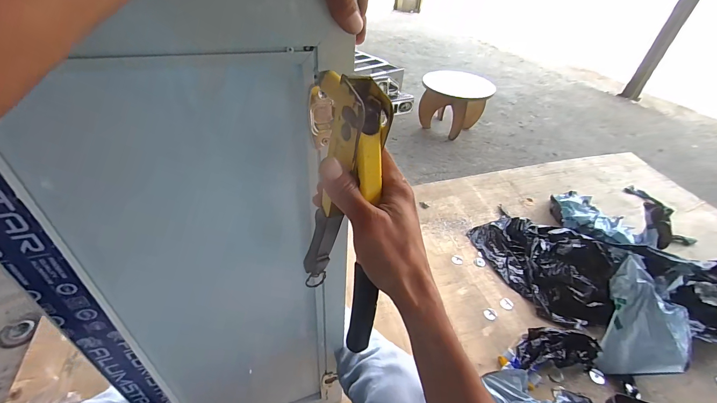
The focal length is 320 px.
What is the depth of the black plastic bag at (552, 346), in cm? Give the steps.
Opposite edges: (515, 348), (600, 348)
Real size ≈ 22.1 cm
Size in the image = 600 - 515 = 85 px
Distance = focal length × real size / size in the image = 320 × 22.1 / 85 = 83.2 cm
